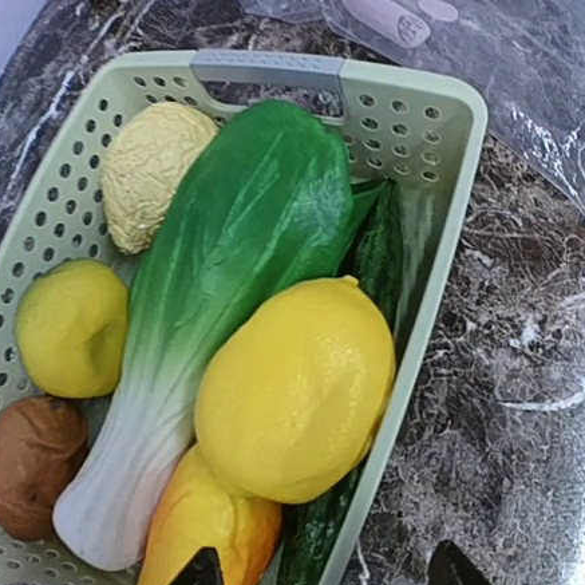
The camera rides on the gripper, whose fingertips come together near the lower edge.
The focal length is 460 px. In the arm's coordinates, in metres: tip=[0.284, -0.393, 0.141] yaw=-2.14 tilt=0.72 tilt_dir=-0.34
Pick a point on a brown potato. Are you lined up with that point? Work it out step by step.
Brown potato: at (38, 441)
Where the gripper would land, going straight down: (354, 533)
Error right in the image ≈ -0.159 m
Error up in the image ≈ 0.025 m
Image right, in the arm's axes = (cos(yaw), sin(yaw)) = (cos(-2.14), sin(-2.14)) = (-0.539, -0.842)
Image up, in the arm's axes = (-sin(yaw), cos(yaw)) = (0.842, -0.539)
Move = error right * image right + error up * image up = -0.159 * (-0.539, -0.842) + 0.025 * (0.842, -0.539) = (0.107, 0.120) m
Goal = tip + move = (0.284, -0.393) + (0.107, 0.120) = (0.391, -0.273) m
Length of the move = sqrt(0.107^2 + 0.120^2) = 0.161 m
Lined up (within 0.02 m)? 0.161 >= 0.02, so no
